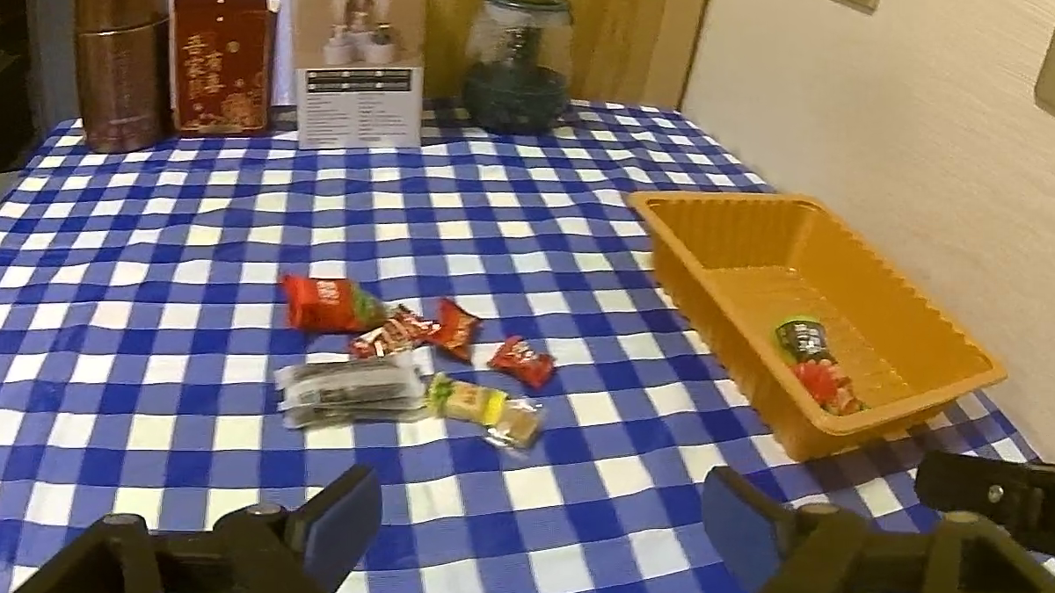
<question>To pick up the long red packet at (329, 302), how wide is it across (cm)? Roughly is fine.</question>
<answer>Something like 4 centimeters.</answer>
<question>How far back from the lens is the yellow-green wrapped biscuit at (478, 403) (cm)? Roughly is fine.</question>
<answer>Close to 39 centimeters.</answer>
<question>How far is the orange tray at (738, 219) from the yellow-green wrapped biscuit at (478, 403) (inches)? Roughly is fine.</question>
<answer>I'd say 12 inches.</answer>
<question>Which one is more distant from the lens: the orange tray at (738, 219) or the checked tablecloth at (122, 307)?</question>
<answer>The orange tray is more distant.</answer>
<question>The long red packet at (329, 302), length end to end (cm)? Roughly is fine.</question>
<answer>It's 7 centimeters long.</answer>
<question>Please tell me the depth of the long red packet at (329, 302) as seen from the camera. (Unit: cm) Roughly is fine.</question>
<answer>43 centimeters, roughly.</answer>
